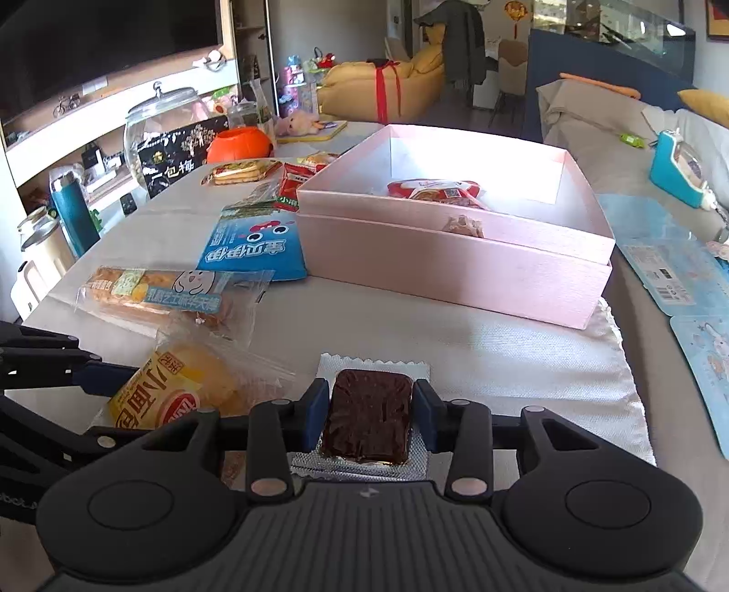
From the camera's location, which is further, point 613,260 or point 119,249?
point 613,260

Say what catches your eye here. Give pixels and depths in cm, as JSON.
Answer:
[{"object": "white cloth-covered bench", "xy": [501, 364], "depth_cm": 17.9}, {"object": "red packet", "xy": [433, 189], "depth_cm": 30.2}, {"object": "pink rectangular cardboard box", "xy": [456, 273], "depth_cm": 20.3}]

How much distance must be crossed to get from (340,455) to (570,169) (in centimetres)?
31.7

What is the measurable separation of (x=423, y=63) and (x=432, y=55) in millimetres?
69

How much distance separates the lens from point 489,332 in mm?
197

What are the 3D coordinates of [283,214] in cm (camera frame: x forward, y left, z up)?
(29.3, 7.8, 8.4)

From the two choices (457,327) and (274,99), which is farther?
(274,99)

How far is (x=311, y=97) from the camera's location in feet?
9.28

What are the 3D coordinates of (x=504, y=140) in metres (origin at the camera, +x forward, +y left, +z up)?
(0.300, -0.139, 0.172)

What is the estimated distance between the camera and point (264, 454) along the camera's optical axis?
67 mm

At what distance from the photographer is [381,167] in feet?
1.06

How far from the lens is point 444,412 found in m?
0.10

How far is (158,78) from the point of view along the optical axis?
1431 mm

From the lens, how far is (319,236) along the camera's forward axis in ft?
0.72

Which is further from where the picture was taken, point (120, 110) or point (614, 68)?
point (120, 110)

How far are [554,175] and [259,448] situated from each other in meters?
0.36

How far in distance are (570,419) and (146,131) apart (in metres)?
1.00

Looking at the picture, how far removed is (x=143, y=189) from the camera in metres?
0.79
